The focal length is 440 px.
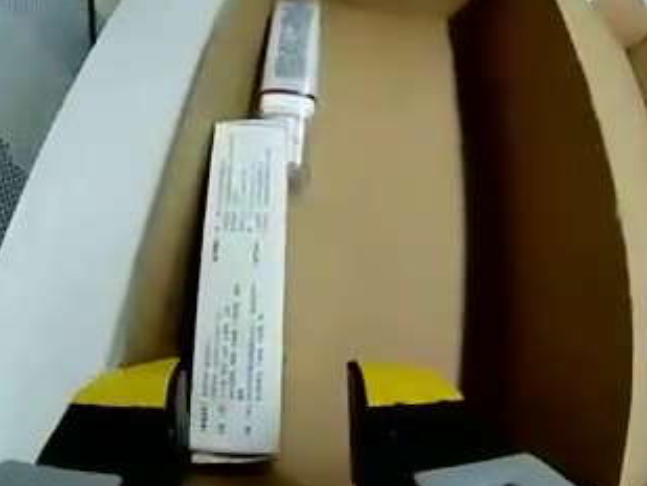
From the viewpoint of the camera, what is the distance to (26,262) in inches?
7.51

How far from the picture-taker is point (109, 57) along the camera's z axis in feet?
0.781

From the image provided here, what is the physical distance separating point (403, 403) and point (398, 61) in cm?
21.9

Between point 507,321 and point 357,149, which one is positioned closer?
point 507,321

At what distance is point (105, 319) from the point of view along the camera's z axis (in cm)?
18.8

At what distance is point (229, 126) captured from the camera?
0.512ft

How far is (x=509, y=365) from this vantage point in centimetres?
18.4

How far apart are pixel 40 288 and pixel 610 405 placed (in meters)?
0.248

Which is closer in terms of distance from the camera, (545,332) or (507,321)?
(545,332)

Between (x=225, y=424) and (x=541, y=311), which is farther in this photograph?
(x=541, y=311)

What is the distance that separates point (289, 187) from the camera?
21.1 cm

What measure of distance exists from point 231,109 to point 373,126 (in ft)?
0.282

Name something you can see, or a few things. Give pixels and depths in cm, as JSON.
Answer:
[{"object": "long white carton", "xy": [239, 294], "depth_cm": 13.7}, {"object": "silver tube", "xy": [292, 53], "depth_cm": 21.4}, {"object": "brown shoe box", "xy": [400, 221], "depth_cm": 21.9}]

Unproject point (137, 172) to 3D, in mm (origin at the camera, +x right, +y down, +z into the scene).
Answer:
(-98, -35, 215)

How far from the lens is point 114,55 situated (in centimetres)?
23.9

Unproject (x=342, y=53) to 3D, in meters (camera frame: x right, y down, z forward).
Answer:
(0.013, -0.114, 0.251)

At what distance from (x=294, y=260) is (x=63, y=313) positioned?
0.379ft

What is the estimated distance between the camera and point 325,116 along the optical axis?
0.767 feet
